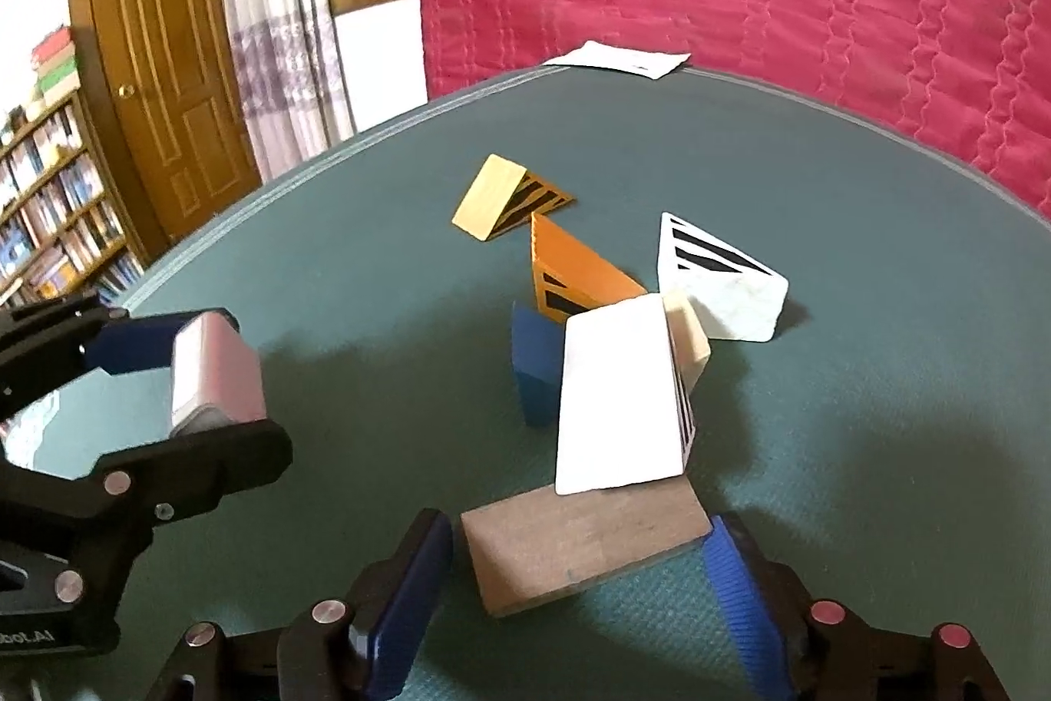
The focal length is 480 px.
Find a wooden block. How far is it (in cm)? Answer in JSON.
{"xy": [537, 546], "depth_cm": 11.2}
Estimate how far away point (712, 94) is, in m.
0.371
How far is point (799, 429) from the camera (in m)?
0.144
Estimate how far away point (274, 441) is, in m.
0.100
